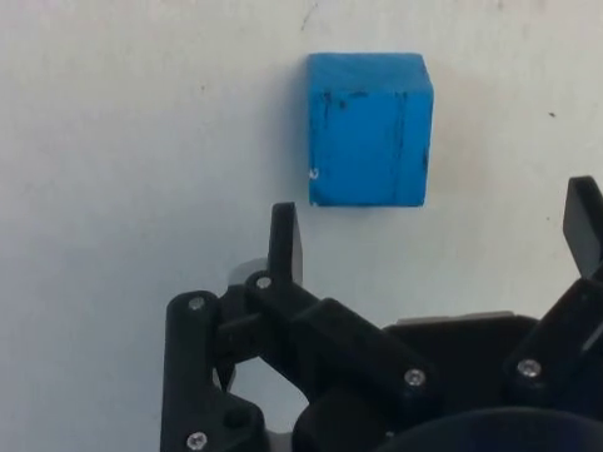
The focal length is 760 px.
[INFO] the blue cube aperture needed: 1.9 in
